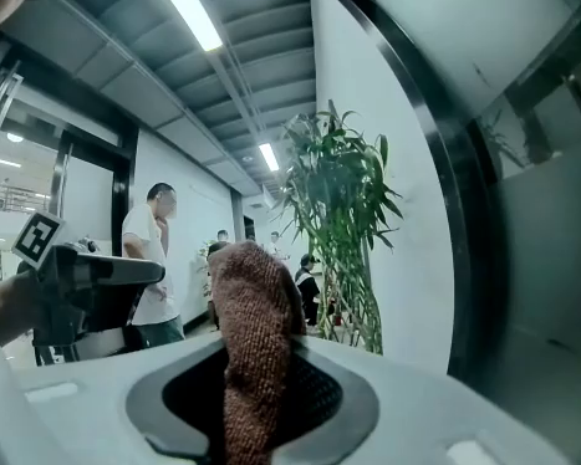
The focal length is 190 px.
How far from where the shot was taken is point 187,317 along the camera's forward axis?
2.649 meters

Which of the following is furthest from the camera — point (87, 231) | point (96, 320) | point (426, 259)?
point (87, 231)

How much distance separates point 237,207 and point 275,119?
8.611ft

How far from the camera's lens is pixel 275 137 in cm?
355.3

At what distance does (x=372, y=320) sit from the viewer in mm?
728

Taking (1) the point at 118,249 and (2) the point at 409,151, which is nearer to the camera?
(2) the point at 409,151

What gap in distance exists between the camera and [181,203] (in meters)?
2.999

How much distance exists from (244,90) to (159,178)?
1.873 m

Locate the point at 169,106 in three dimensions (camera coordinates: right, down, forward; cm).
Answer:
(-140.9, -157.6, 174.3)

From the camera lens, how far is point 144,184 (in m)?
2.176

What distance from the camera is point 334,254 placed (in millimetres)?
811

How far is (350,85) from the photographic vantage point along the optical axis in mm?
1181

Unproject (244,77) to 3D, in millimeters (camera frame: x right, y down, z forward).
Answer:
(-522, -2018, 1983)

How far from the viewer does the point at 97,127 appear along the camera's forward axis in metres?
1.534

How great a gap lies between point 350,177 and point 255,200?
4.466 metres

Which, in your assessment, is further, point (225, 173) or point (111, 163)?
point (225, 173)

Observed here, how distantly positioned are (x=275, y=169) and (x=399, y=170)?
12.149 ft
